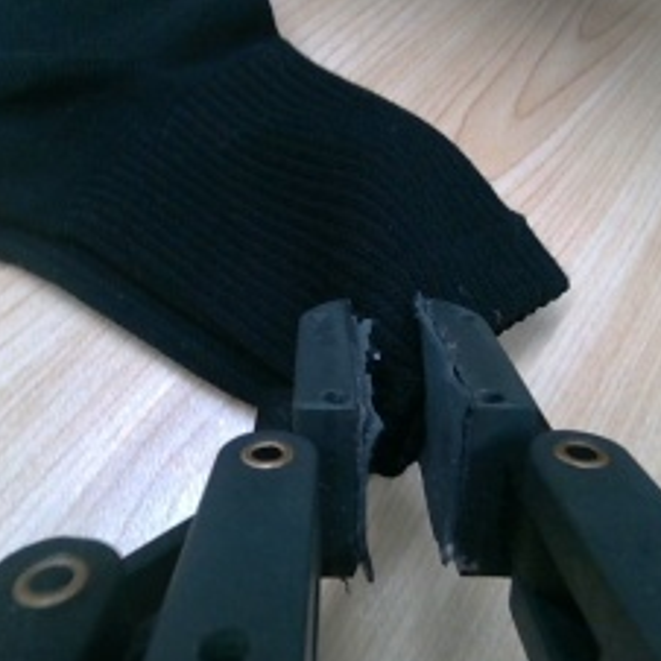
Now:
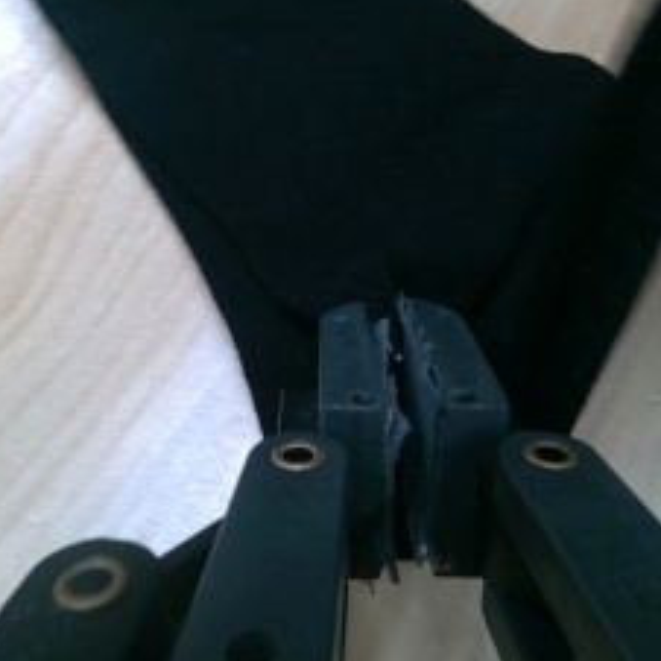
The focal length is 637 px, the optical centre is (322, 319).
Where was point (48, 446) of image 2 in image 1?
out of view
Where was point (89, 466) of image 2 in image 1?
out of view
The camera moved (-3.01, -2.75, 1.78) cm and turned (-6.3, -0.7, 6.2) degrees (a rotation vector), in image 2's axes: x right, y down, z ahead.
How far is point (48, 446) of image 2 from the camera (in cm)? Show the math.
Same point in image 1: out of view, so can't triangulate
Estimated depth ≈ 11.3 cm
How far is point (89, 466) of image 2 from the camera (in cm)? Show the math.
Same point in image 1: out of view, so can't triangulate
Estimated depth ≈ 11.2 cm
